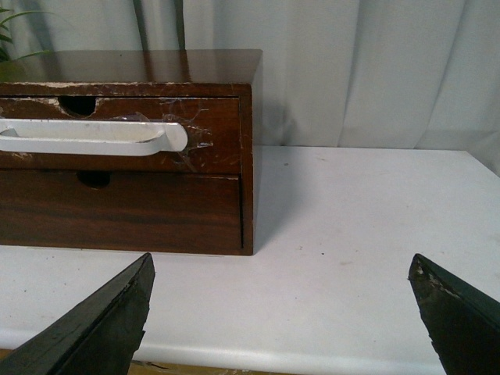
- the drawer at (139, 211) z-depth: 35.9 centimetres
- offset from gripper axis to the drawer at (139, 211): 13.7 centimetres to the left; 13.0 centimetres down
